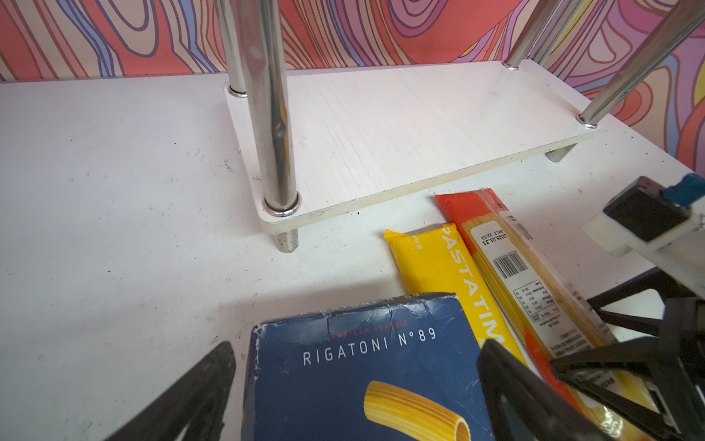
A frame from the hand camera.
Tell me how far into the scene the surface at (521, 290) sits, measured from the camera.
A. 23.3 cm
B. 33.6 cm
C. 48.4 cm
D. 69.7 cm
A

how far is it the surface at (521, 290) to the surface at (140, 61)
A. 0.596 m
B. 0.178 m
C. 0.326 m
A

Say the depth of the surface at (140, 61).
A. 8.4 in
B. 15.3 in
B

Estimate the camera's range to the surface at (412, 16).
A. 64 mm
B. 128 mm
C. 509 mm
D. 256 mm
C

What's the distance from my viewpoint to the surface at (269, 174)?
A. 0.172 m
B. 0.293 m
A

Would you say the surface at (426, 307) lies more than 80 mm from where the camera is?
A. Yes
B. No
A

